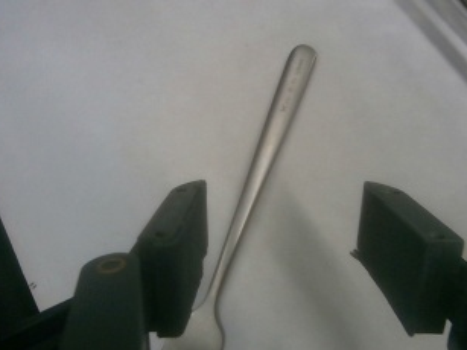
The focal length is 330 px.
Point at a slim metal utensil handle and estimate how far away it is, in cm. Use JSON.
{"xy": [297, 70], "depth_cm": 16.1}
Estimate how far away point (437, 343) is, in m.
0.13
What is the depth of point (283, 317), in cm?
13.9
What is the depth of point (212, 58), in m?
0.17
